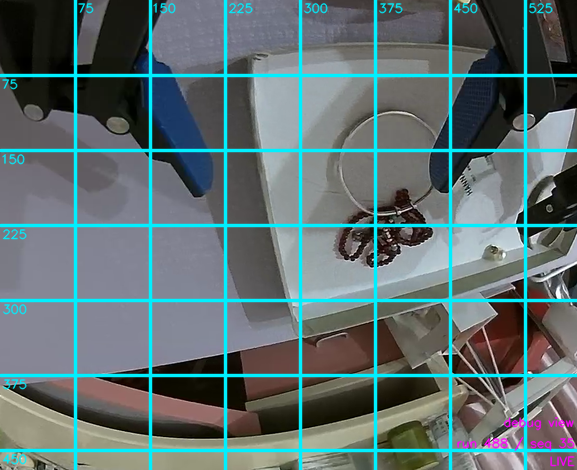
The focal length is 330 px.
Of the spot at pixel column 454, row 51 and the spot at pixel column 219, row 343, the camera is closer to the spot at pixel column 454, row 51.
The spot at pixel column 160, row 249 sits 19.9 centimetres from the camera.
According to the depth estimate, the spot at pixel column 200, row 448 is 41.5 centimetres from the camera.
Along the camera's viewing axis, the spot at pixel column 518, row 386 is 42.7 centimetres out.
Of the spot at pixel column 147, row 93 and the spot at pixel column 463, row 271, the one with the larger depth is the spot at pixel column 463, row 271.
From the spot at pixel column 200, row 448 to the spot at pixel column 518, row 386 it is 55.4 centimetres.
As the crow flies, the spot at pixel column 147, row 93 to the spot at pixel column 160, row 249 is 14.2 centimetres.
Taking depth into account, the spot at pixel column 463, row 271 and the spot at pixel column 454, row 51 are 18.6 centimetres apart.
